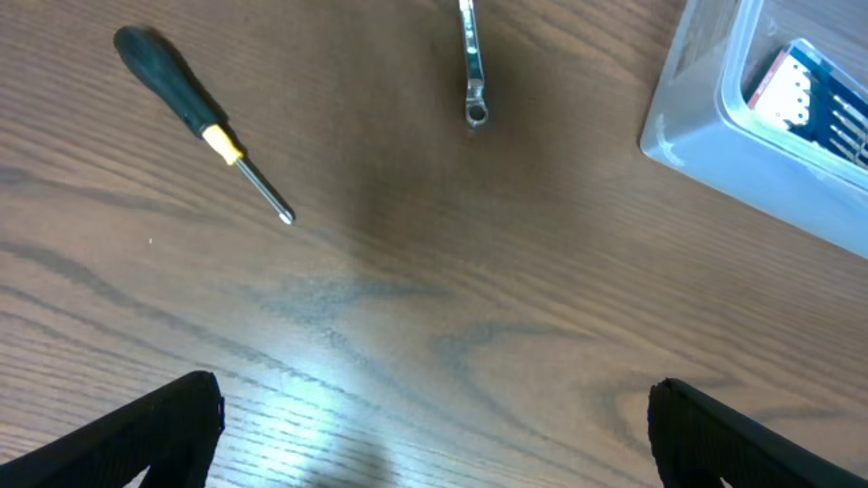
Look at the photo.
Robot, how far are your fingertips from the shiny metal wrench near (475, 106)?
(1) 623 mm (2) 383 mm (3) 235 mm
3
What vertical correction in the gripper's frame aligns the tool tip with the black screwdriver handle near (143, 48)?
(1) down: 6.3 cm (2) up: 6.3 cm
2
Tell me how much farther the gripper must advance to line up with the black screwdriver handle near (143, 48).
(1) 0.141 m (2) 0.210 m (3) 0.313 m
2
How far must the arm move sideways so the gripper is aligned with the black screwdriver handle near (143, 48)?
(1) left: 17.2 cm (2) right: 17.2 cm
1
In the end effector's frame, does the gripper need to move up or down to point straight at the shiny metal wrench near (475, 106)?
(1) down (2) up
2
